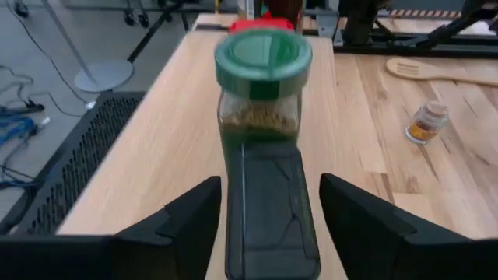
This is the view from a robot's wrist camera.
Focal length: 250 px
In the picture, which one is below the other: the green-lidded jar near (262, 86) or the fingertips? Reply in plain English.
The fingertips appear below the green-lidded jar near (262, 86) in the picture.
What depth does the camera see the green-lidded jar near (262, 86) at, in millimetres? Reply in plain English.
Its depth is about 106 millimetres.
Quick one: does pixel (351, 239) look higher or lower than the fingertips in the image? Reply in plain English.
Pixel (351, 239) is lower in the image.
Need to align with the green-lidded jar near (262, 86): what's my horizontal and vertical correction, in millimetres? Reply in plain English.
Shift it 5 millimetres left and 41 millimetres up.
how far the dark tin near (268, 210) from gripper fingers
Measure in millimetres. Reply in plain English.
About 25 millimetres straight-line.
